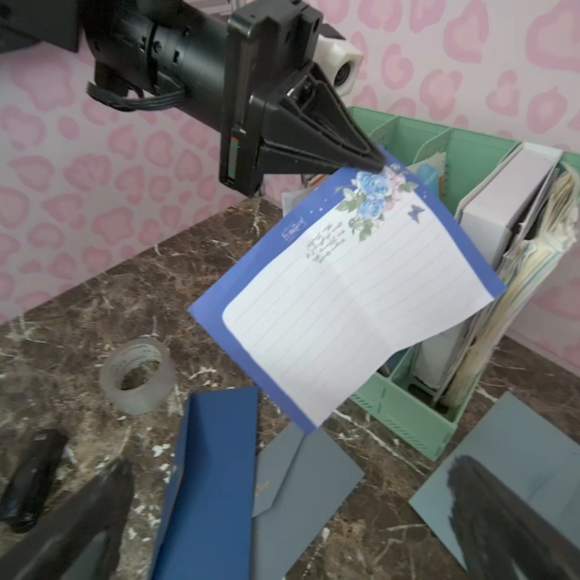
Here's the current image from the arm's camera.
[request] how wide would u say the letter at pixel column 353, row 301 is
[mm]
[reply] around 166 millimeters
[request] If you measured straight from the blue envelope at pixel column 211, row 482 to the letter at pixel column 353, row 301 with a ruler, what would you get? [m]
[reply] around 0.315 meters
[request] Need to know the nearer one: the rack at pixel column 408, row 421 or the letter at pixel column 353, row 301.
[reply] the letter
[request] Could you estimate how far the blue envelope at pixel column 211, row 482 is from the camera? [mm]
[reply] around 406 millimeters
